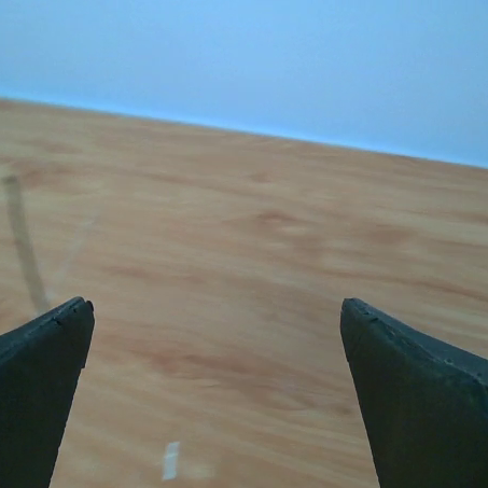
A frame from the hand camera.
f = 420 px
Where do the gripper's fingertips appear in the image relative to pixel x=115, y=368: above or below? above
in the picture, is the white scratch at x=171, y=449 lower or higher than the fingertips lower
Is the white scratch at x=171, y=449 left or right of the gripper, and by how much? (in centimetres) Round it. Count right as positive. -3
